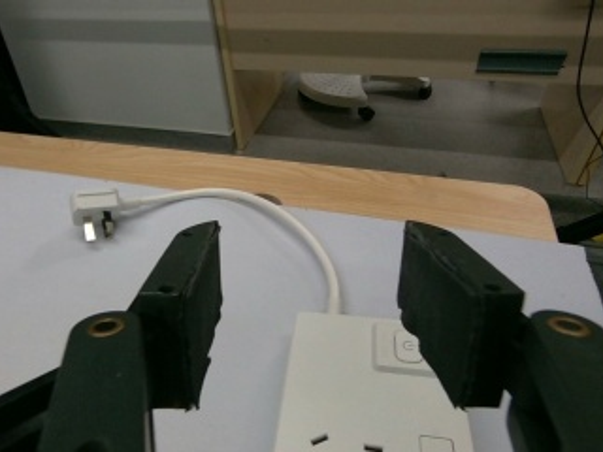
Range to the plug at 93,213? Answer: Looks like 12.2 in.
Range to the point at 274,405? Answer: Looks like 8.5 in.
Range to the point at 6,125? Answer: Looks like 53.4 in.
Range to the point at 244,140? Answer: Looks like 62.7 in.
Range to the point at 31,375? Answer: Looks like 9.1 in.
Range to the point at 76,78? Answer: Looks like 59.5 in.
